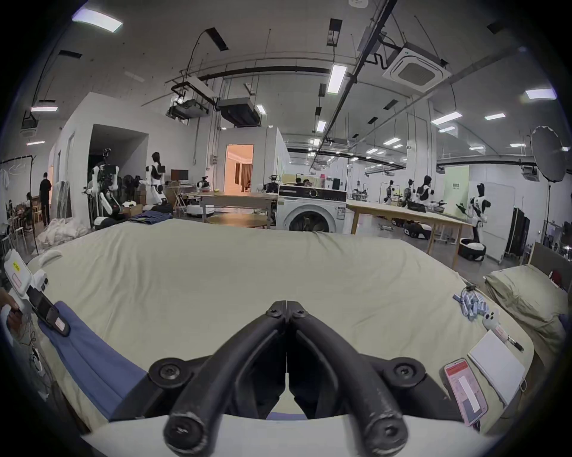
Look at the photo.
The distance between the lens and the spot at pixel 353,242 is 0.85 m.
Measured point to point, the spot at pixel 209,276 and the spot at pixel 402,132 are 9.40 m apart.
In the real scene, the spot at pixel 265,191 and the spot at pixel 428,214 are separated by 2.44 m, point to point.
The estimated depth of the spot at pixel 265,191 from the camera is 2.83 m.
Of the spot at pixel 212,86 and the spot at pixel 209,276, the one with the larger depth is the spot at pixel 212,86.
